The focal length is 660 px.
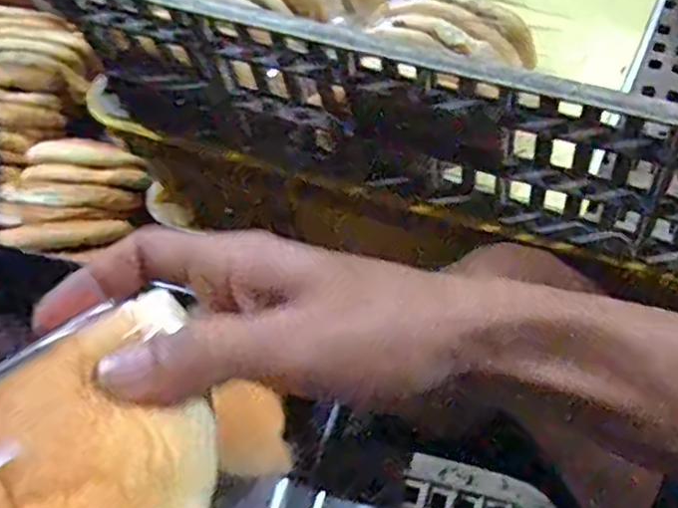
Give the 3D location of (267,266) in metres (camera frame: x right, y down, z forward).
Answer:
(-0.022, 0.003, 0.240)

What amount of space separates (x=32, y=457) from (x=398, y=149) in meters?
0.30

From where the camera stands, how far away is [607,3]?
1.989 ft

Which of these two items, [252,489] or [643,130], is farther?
[252,489]

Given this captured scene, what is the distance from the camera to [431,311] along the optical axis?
0.23 m

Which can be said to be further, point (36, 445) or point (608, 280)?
point (608, 280)

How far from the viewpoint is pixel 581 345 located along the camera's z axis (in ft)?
0.79

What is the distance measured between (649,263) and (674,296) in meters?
0.03

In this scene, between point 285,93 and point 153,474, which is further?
point 285,93

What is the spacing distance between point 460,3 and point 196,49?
188 millimetres

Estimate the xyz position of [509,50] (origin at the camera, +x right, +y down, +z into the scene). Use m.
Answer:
(0.130, -0.156, 0.479)

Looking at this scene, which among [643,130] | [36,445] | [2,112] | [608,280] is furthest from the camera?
[2,112]

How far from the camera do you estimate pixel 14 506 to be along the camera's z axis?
200mm

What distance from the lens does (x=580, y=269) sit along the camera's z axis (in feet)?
1.40

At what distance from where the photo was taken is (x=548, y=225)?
430mm

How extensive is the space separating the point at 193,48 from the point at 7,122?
2.086ft

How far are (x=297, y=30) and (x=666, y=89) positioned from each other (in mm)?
324

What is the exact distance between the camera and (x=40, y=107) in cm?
101.1

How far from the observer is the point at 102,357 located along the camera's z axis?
0.22 meters

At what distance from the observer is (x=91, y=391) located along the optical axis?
8.57 inches

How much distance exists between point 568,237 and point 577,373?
20.3 centimetres

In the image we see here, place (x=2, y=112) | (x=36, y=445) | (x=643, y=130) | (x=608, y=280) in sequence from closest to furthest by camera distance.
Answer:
(x=36, y=445), (x=643, y=130), (x=608, y=280), (x=2, y=112)

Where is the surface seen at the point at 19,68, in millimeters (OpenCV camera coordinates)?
(-429, -265, 1016)
